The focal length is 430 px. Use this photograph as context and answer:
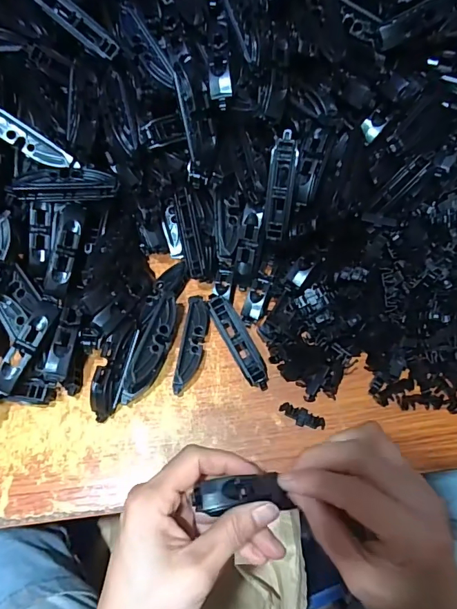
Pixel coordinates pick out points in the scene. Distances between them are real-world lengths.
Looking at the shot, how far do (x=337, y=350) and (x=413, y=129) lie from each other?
0.591 ft

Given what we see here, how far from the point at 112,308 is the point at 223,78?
185 mm

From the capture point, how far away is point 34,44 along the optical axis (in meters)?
0.328

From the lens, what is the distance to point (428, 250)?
33.9 cm

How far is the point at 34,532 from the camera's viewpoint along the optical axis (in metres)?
0.467

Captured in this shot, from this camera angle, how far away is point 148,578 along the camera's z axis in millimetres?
214

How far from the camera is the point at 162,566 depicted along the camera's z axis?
0.216 m

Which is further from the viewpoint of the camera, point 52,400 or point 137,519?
point 52,400

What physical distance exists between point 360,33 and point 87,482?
405mm

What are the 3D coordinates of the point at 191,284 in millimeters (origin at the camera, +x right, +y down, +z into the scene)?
(-33, -18, 379)

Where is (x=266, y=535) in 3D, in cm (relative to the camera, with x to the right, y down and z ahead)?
(2.3, 13.7, 25.3)

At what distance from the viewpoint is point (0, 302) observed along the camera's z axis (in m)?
0.335

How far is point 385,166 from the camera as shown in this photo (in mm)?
332

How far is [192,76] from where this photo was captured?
30.3 centimetres

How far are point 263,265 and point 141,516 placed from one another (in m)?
0.217

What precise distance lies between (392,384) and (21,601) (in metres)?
0.396

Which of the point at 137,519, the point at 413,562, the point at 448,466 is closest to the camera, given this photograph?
the point at 413,562

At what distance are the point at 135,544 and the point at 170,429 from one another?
0.112 metres

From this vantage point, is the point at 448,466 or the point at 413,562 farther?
the point at 448,466

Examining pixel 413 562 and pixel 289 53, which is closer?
pixel 413 562

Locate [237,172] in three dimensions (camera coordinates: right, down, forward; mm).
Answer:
(7, -103, 331)

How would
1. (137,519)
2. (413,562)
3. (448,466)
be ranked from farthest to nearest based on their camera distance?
(448,466) > (137,519) > (413,562)

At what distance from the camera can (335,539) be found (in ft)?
0.746
